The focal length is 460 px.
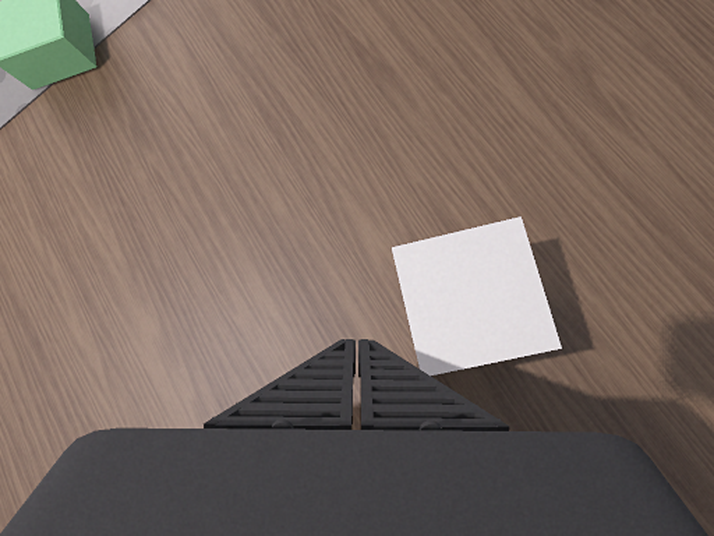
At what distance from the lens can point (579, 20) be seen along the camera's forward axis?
0.241 meters

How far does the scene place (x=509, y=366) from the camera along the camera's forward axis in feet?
0.690

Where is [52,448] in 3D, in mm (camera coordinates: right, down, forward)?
(-156, 93, 235)

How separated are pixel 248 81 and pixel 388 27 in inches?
3.35

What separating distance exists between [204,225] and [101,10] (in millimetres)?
166

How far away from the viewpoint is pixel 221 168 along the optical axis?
255 millimetres

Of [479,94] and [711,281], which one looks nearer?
[711,281]

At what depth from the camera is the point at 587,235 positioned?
0.217m

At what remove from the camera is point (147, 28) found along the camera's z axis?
283 millimetres

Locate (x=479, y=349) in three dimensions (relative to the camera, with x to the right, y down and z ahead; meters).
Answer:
(0.044, 0.030, 0.166)

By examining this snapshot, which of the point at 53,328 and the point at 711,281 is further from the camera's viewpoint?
the point at 53,328

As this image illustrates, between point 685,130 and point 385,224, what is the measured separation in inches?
5.95

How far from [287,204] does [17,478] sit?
197 mm

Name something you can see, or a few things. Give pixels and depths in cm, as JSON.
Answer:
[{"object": "block", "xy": [474, 298], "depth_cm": 17.0}]

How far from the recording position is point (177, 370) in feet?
0.766

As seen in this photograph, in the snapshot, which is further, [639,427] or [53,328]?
[53,328]

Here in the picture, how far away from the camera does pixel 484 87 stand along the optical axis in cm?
24.1

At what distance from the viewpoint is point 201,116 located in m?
0.264
